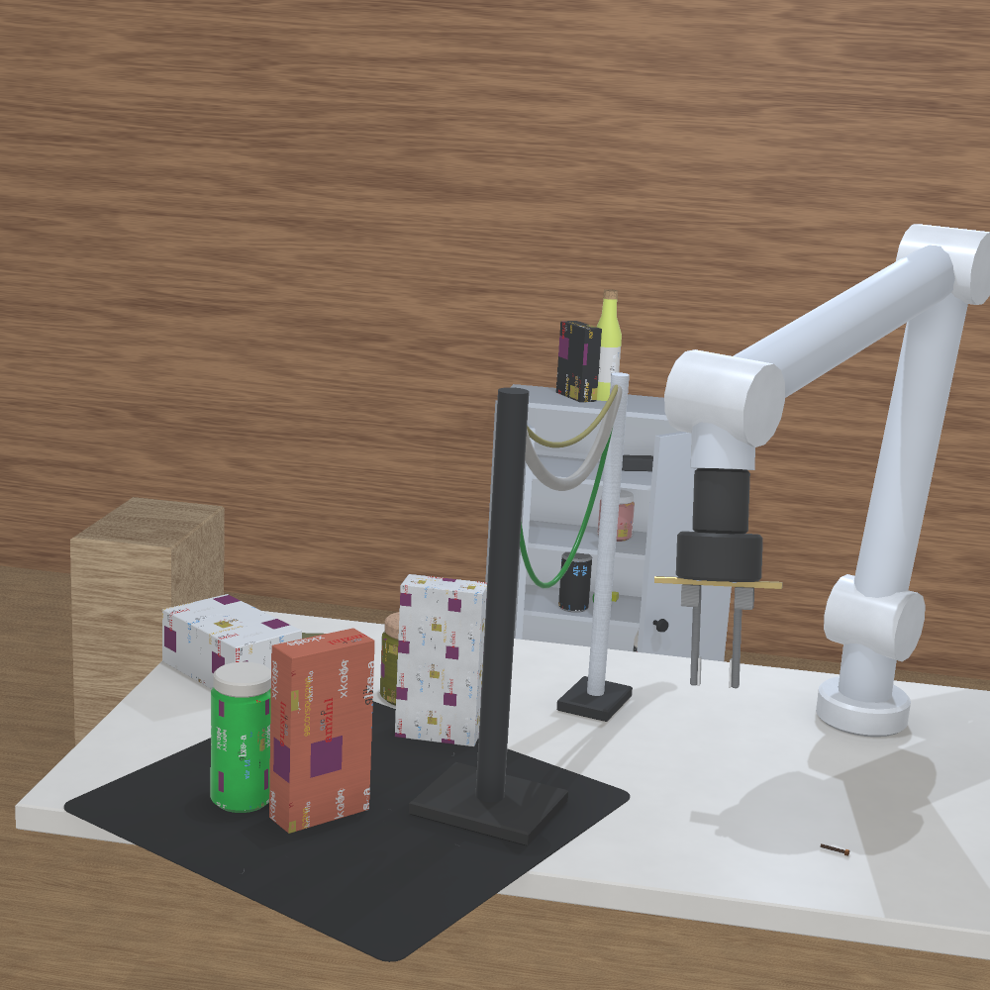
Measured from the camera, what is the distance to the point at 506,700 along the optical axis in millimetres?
1479

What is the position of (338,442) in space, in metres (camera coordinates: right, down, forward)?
(-0.419, -0.141, 4.017)

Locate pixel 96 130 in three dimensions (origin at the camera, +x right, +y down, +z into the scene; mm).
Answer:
(-1036, -948, 3913)

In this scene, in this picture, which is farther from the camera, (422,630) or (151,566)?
(151,566)

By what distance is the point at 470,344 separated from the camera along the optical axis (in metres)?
3.881

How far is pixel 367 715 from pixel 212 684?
14.23 inches

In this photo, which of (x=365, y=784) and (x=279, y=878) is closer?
(x=279, y=878)

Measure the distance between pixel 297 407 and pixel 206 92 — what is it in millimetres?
838

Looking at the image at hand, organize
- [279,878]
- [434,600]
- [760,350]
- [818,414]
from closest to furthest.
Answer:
[279,878], [760,350], [434,600], [818,414]

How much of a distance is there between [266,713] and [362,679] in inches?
3.94

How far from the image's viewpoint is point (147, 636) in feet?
9.099

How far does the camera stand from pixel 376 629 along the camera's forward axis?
199.1 centimetres

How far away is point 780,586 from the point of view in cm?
145.2

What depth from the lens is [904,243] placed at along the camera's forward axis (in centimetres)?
169.5

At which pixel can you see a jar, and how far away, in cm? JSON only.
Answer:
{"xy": [241, 737], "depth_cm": 145.8}

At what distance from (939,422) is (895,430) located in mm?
49

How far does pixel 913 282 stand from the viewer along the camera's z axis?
161.7 centimetres

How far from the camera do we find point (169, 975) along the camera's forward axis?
2.442 meters
